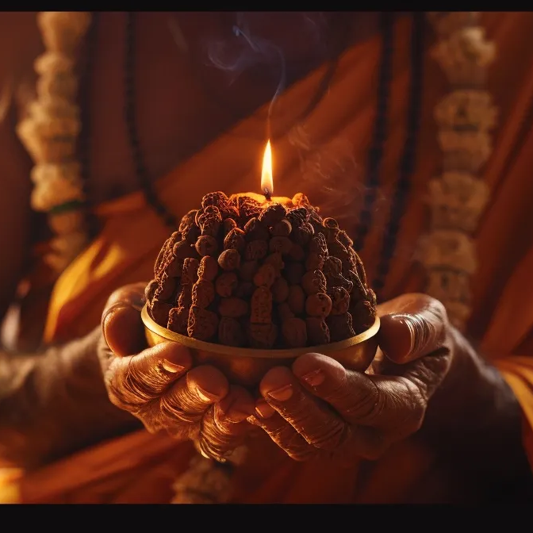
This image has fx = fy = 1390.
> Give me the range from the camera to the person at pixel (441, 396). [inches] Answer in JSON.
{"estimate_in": 37.7}
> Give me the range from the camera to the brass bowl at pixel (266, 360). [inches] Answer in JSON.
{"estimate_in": 30.7}
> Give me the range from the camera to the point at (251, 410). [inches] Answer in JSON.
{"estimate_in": 31.2}
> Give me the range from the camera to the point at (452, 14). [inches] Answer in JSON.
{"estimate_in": 40.0}
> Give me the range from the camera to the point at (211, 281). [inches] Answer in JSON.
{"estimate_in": 31.0}
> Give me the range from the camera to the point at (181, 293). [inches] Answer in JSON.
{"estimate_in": 31.4}
